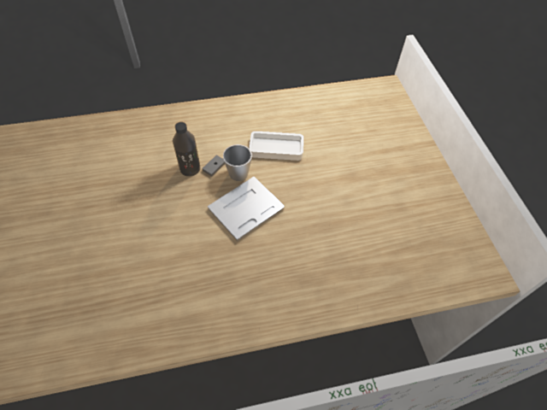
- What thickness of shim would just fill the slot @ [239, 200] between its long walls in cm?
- 2.0 cm.
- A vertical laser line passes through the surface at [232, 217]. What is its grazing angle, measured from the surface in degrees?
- 90°.
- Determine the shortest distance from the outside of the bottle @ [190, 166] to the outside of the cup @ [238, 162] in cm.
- 7.2 cm.
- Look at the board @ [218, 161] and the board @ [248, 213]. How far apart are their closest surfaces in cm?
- 8.2 cm.
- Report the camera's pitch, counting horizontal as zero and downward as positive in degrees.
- 56°.
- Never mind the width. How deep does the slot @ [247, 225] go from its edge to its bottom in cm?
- 0.6 cm.
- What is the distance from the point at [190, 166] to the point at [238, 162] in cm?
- 13.6 cm.
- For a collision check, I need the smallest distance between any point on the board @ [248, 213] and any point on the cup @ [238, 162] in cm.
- 1.4 cm.
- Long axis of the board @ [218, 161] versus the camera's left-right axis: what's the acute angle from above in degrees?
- 54°.
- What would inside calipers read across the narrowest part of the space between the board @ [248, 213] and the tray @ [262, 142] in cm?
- 8.0 cm.
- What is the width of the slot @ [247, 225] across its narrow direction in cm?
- 2.2 cm.
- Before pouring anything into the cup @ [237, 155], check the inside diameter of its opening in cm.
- 7.4 cm.
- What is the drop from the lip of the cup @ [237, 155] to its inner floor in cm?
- 7.7 cm.
